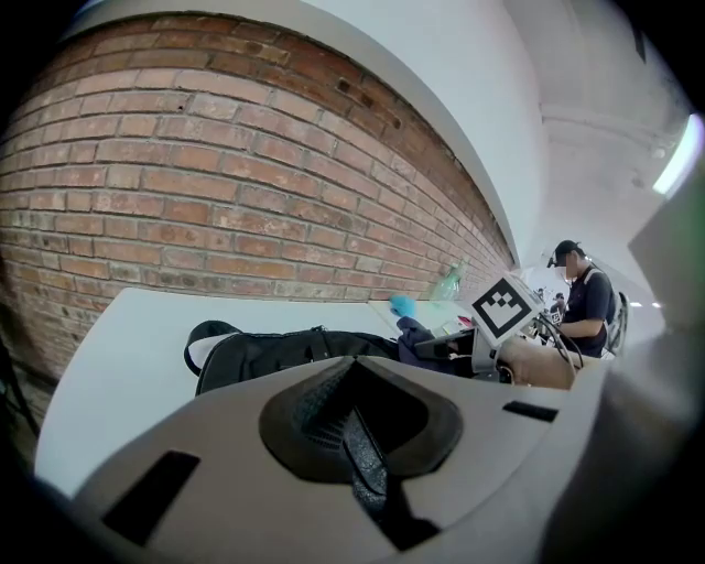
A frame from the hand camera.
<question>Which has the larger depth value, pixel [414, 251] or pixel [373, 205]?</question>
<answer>Pixel [414, 251]</answer>
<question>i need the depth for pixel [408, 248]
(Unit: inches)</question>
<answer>25.7 inches</answer>
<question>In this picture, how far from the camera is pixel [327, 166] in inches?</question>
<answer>14.9 inches</answer>
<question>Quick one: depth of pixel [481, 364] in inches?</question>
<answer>5.9 inches</answer>
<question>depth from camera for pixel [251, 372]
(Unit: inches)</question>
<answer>6.0 inches</answer>
